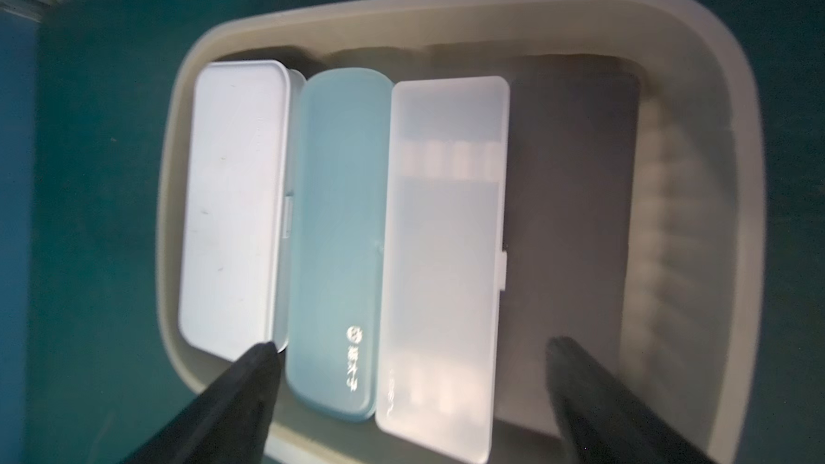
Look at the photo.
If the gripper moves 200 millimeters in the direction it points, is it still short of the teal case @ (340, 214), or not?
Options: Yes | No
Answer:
No
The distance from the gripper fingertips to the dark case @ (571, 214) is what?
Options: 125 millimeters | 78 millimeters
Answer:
125 millimeters
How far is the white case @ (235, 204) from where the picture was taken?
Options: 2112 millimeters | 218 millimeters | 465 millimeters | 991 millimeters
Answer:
218 millimeters
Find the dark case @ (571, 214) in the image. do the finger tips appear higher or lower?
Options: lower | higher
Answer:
lower
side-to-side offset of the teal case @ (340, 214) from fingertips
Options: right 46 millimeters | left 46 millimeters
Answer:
left 46 millimeters
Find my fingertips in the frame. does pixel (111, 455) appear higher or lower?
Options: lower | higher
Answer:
lower
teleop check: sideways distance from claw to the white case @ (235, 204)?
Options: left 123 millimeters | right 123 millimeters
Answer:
left 123 millimeters
